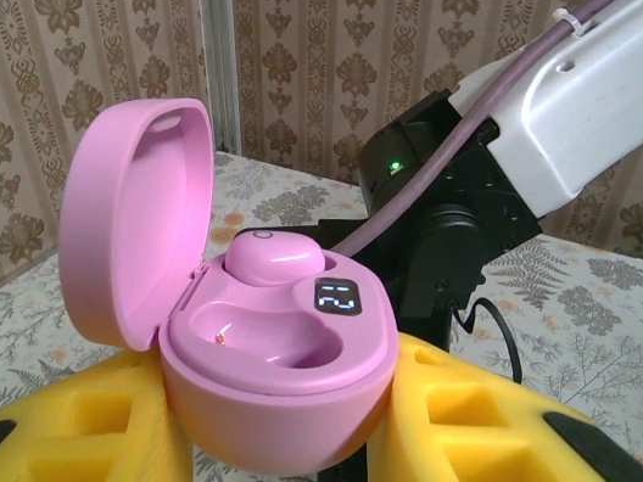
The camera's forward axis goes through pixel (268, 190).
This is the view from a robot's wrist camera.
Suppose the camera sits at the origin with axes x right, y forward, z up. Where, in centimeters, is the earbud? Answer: [-0.1, 9.4, -1.3]
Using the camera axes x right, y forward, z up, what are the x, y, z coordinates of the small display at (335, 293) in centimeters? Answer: [1.2, 8.8, -1.9]
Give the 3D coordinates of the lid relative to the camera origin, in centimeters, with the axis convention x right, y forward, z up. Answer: [-2.4, 8.8, 0.0]
